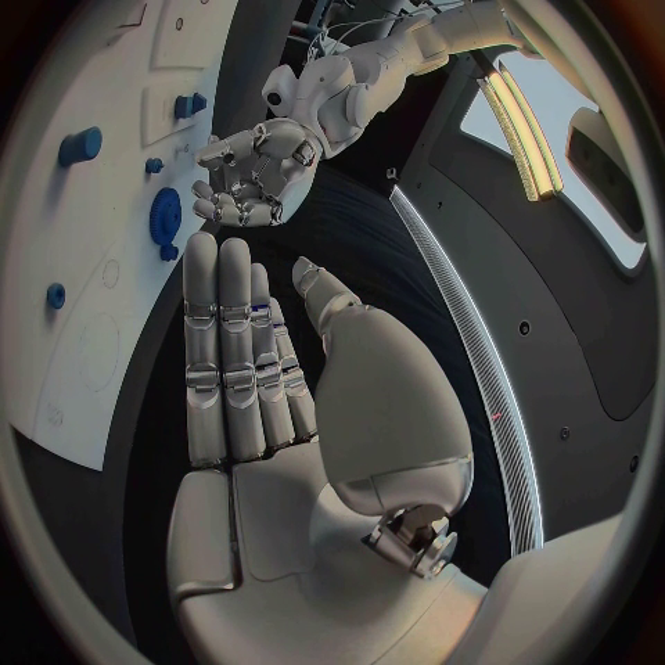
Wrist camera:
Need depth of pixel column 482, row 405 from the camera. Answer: Along the camera's viewing axis, pixel column 482, row 405 is 75.6 cm out.
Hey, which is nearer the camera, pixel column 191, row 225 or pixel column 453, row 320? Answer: Comparing how far pixel column 191, row 225 and pixel column 453, row 320 are from the camera, the nearer is pixel column 191, row 225.
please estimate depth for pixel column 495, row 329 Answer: The range from the camera to pixel column 495, row 329 is 77.0 cm.
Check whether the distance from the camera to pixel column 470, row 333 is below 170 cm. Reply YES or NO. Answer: YES.
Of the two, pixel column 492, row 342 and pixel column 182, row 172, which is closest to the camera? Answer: When pixel column 492, row 342 and pixel column 182, row 172 are compared by distance to the camera, the closer is pixel column 182, row 172.
